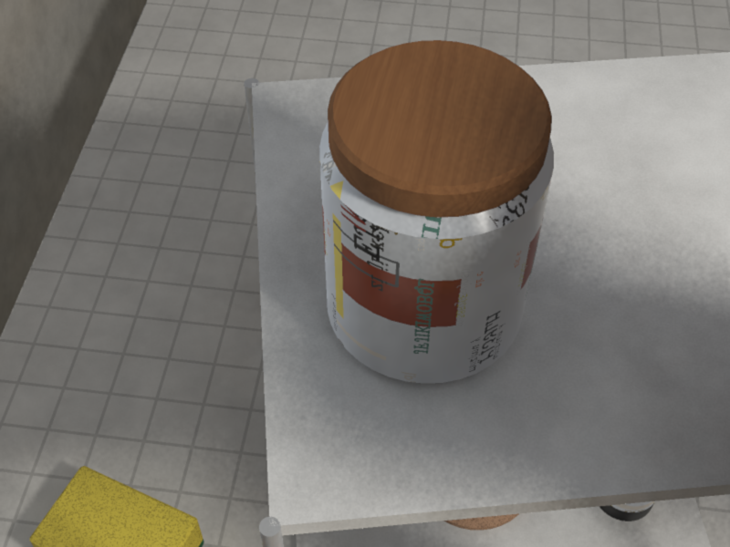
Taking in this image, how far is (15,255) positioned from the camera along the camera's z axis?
1.130 meters

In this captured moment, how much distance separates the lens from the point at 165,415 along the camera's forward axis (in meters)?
0.778

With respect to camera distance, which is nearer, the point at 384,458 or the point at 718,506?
the point at 384,458

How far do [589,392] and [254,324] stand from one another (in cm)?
45.8

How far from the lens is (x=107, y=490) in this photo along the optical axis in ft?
2.283

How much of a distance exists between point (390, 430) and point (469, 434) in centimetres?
3.2

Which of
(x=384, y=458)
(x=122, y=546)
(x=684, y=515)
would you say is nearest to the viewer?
(x=384, y=458)

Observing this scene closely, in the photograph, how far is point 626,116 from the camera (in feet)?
1.693

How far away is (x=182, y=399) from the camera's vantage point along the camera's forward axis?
0.786 m

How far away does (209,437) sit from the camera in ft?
2.513

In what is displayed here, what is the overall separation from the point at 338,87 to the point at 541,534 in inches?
17.84

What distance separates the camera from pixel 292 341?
429 mm

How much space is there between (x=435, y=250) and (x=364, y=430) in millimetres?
96

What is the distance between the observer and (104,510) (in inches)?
27.05

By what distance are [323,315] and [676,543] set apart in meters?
0.395

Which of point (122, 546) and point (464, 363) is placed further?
point (122, 546)

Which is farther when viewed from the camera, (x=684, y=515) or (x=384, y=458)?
(x=684, y=515)

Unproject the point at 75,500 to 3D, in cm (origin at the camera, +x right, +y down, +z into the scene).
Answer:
(-20.0, 15.7, 69.1)

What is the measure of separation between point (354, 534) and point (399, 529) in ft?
0.105

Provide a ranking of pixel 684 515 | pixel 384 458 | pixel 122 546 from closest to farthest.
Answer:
pixel 384 458 < pixel 122 546 < pixel 684 515

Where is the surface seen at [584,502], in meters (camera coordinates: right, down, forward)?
(0.085, 0.089, 0.387)

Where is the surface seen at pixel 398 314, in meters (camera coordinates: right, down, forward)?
(0.012, 0.016, 0.375)

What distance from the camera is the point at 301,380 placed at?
41.7 cm
